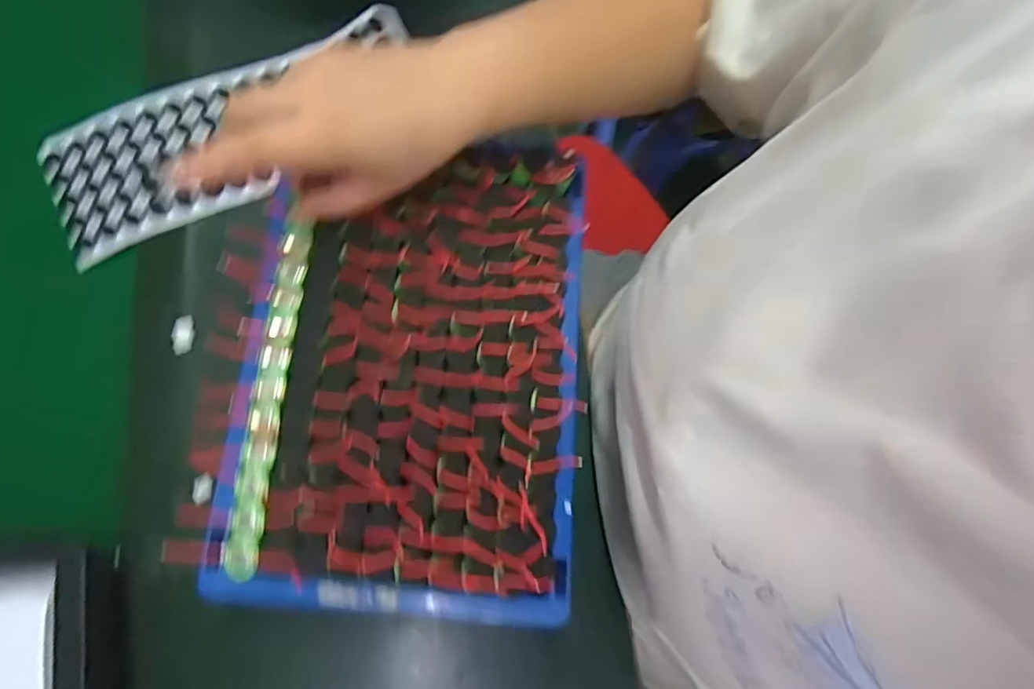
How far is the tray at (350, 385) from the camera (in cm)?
33.7
